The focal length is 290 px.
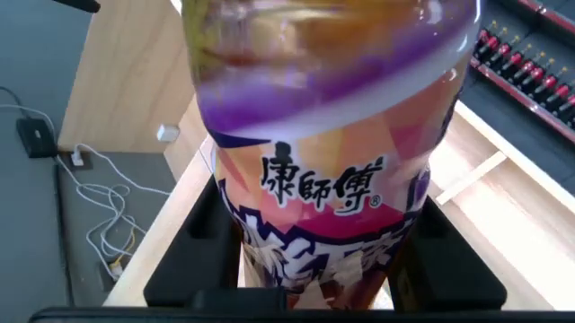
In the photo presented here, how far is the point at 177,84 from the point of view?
4.805 feet

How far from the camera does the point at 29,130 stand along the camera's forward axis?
135.0 centimetres

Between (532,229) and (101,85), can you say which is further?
(101,85)

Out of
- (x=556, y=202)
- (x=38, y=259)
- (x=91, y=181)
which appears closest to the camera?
(x=556, y=202)

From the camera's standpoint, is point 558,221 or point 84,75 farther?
point 84,75

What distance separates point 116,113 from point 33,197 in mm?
492

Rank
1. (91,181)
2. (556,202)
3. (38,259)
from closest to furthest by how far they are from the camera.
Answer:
(556,202) → (38,259) → (91,181)

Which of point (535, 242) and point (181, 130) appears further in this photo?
point (181, 130)

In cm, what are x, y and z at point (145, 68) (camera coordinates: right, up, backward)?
(-63.9, 42.0, -131.8)

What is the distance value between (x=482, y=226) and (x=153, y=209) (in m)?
1.39

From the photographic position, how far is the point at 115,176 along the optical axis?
150.1cm

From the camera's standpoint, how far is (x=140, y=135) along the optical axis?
1592 millimetres

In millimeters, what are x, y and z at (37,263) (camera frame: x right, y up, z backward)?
(-907, -371, -1059)

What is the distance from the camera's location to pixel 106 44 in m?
1.17

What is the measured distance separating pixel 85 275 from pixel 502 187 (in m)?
1.40

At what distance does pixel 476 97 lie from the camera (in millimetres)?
2075

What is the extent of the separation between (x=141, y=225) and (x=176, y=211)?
889 mm

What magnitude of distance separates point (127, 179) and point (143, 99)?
0.43 m

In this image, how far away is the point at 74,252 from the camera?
3.816 feet

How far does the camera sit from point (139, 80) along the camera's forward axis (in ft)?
4.43

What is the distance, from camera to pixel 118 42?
1.18 m

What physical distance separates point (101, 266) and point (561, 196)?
1.47m

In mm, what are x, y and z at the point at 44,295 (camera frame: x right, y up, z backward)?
(-838, -465, -1008)
